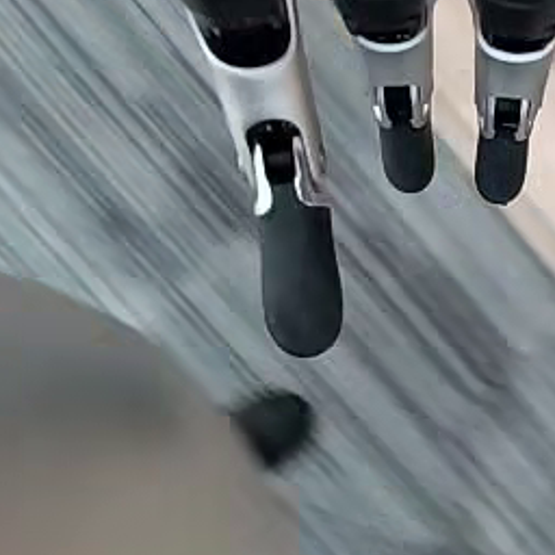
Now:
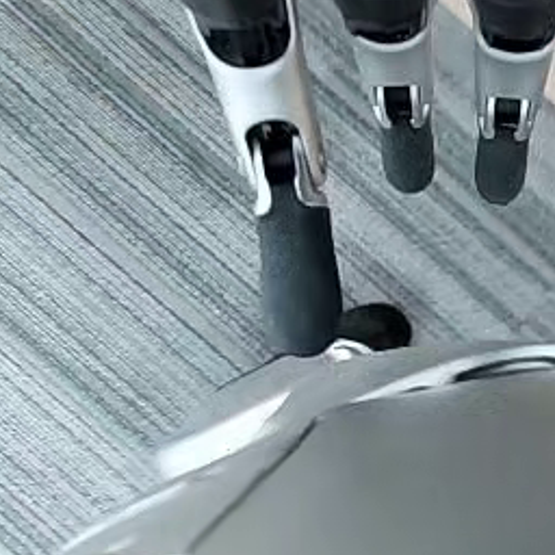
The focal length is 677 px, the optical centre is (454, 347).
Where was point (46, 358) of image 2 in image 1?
out of view
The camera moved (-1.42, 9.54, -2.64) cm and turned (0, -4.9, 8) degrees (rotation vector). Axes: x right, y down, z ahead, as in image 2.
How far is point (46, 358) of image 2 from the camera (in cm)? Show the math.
Same point in image 1: out of view, so can't triangulate
Depth by eye ≈ 56.8 cm
